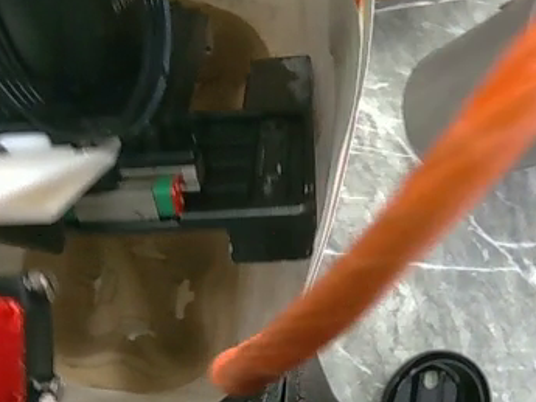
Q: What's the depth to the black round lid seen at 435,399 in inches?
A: 18.3 in
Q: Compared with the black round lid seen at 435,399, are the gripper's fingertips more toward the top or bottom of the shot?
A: top
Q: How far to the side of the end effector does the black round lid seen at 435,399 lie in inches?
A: right: 3.9 in
